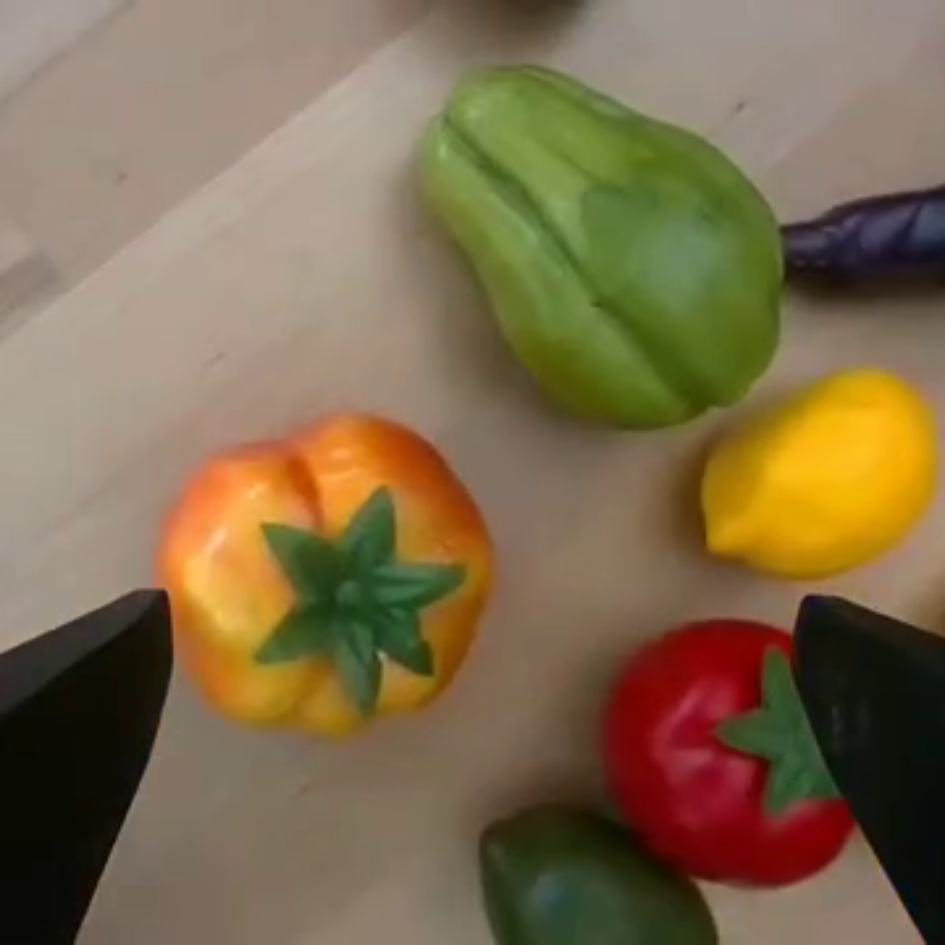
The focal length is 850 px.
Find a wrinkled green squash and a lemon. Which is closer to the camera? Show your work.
Wrinkled green squash: at (612, 242), depth ≈ 19.3 cm
Lemon: at (817, 468), depth ≈ 21.8 cm
Depths: 19.3 < 21.8
Answer: wrinkled green squash
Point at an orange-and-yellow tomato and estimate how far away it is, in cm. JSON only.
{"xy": [321, 568], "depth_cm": 18.0}
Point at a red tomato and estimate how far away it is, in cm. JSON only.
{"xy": [725, 749], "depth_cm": 20.9}
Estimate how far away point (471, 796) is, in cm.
26.0
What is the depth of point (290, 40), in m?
0.223
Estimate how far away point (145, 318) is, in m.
0.229
